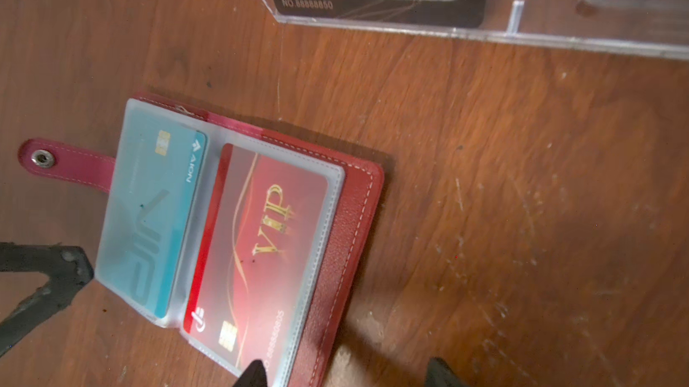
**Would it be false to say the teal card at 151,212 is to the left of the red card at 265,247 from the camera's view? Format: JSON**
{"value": "no"}

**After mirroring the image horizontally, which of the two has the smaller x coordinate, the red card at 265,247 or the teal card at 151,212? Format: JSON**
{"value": "the red card"}

